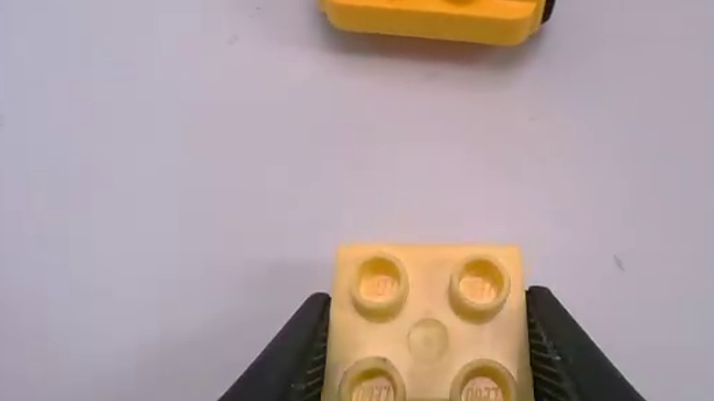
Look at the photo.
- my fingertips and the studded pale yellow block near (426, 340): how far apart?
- about 0.009 meters
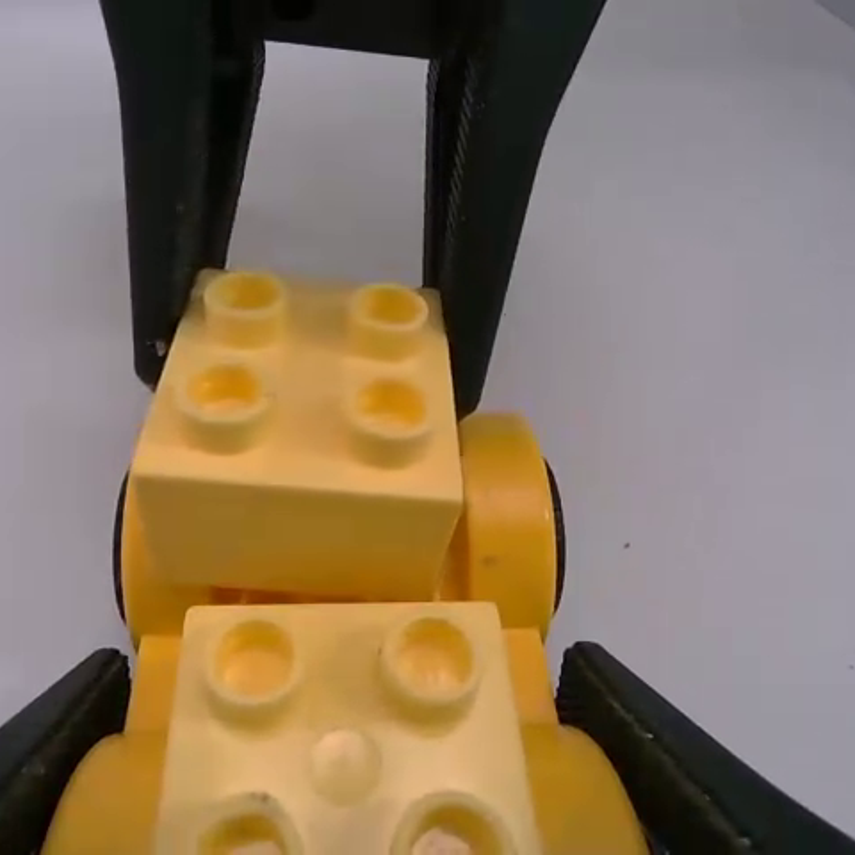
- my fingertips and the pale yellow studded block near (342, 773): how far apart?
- about 0.040 meters
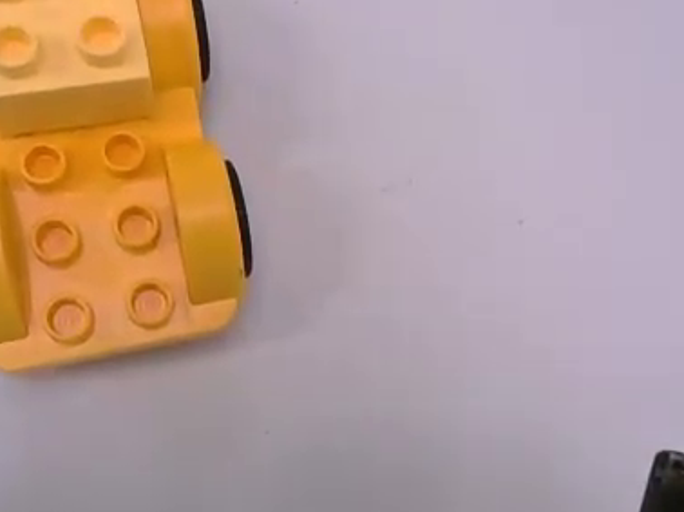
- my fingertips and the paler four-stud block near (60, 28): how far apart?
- about 0.097 meters
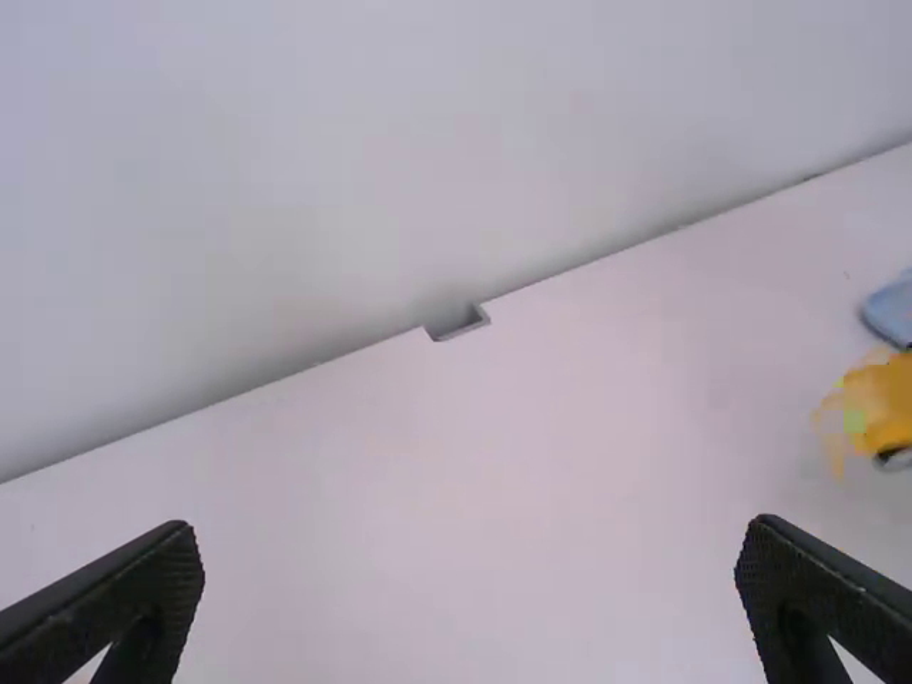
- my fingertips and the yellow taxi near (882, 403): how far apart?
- about 0.335 meters
